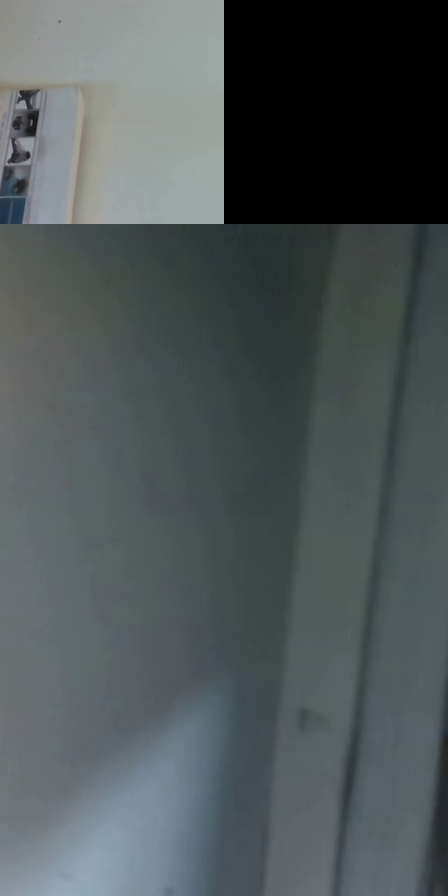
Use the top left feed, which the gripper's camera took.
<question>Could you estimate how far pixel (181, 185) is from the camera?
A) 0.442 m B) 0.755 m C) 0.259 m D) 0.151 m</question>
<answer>A</answer>
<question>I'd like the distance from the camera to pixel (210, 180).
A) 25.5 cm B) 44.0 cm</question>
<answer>B</answer>
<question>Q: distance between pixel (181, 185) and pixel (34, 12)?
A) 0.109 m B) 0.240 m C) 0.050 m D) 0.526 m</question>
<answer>B</answer>
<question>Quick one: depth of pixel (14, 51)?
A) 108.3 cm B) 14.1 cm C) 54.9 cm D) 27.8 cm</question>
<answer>C</answer>
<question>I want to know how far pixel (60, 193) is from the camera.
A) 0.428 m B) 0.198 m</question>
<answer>A</answer>
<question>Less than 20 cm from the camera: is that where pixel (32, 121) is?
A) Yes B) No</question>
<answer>B</answer>
